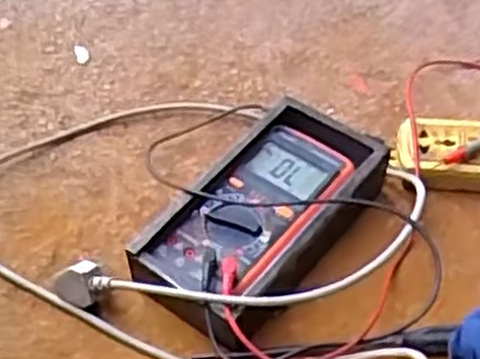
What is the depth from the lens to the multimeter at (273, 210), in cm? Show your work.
Edge pixels: (346, 125), (173, 314)
Real size across the view ≈ 20.3 cm
Size in the image = √((346 − 173)² + (314 − 125)²) = 256 px
Focal length ≈ 790 px
Depth = focal length × real size / size in the image = 790 × 20.3 / 256 = 62.6 cm
